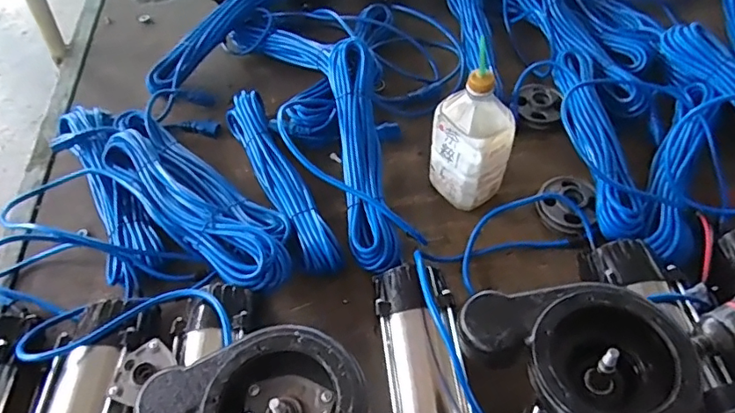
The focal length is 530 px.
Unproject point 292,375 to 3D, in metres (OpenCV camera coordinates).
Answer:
(-0.058, 0.131, 0.415)

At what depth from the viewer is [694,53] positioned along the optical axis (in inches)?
33.39

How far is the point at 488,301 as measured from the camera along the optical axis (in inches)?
17.18

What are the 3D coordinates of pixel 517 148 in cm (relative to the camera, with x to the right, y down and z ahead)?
(24.5, -9.4, 87.2)

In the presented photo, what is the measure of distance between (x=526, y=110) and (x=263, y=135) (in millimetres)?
424

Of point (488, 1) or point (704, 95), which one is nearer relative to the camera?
point (704, 95)

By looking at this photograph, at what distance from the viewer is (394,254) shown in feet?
2.31

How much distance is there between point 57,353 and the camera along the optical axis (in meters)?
0.58

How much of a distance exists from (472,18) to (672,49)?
1.113 ft

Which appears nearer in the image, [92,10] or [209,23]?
[209,23]

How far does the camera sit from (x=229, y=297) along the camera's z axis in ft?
2.01

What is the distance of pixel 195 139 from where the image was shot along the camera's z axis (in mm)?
894

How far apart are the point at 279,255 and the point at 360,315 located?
133 mm

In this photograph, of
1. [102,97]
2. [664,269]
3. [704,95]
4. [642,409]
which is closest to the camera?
[642,409]

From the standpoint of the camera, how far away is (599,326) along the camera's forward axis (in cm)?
42.3

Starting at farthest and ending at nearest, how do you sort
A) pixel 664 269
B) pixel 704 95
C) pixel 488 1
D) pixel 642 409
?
pixel 488 1 > pixel 704 95 > pixel 664 269 > pixel 642 409

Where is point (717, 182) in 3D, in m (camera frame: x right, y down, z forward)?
(0.517, -0.036, 0.789)

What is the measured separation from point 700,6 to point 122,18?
116.4 centimetres

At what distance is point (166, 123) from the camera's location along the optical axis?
912 mm

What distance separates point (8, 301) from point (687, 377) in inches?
30.64

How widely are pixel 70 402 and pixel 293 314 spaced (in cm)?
25.9

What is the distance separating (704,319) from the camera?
54.8 centimetres

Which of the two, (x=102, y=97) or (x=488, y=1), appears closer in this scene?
(x=102, y=97)
